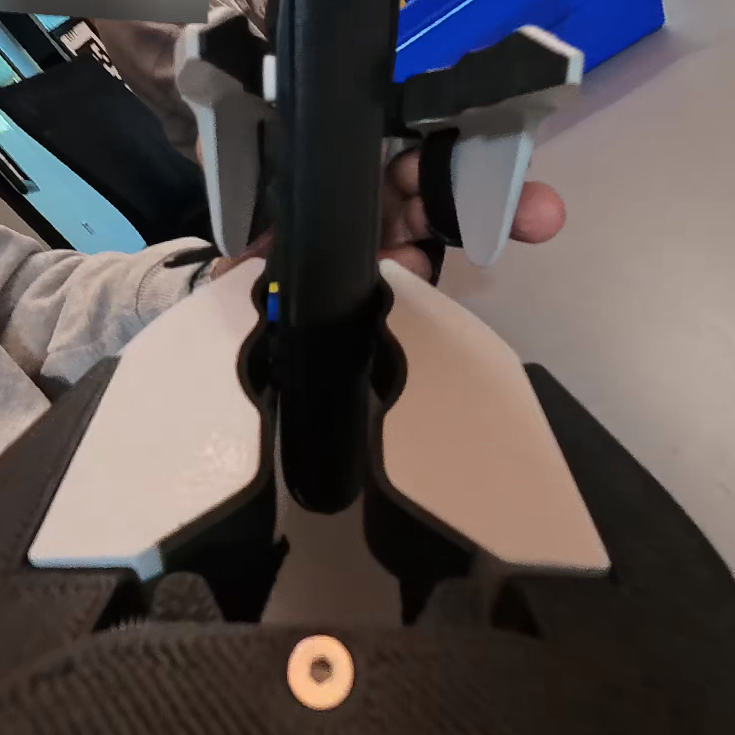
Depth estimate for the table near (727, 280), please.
0.227 m.
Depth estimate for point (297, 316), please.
0.099 m.
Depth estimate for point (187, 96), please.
0.121 m.
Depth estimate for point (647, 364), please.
0.220 m.
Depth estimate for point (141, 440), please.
0.079 m.
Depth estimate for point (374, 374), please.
0.109 m.
